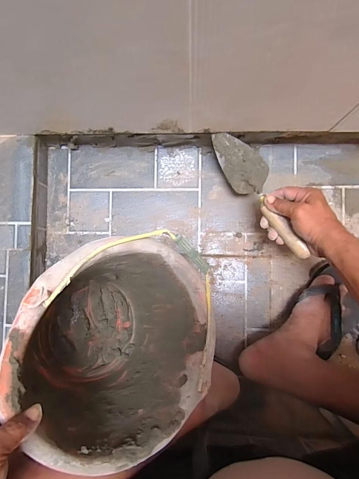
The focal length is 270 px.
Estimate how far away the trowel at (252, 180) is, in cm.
51.3
